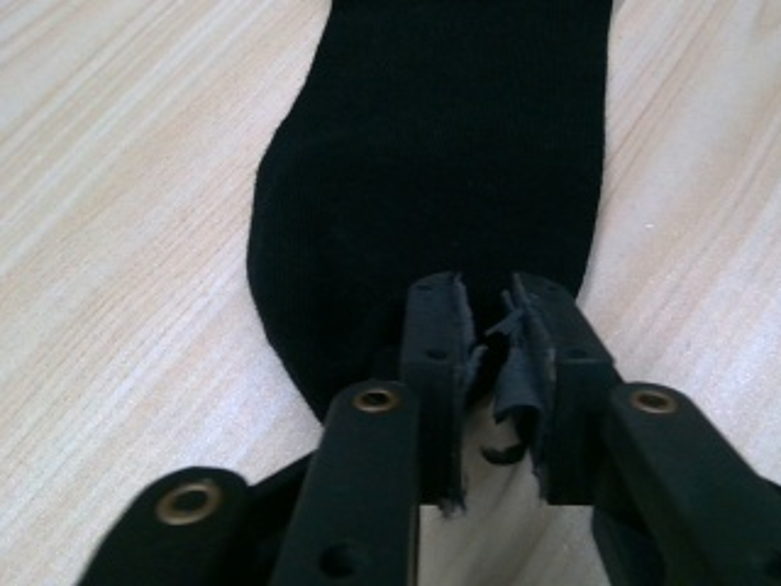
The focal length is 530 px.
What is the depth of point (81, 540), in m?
0.11
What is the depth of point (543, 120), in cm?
13.7
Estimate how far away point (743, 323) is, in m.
0.11
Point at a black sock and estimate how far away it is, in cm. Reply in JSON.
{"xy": [430, 177], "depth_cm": 12.2}
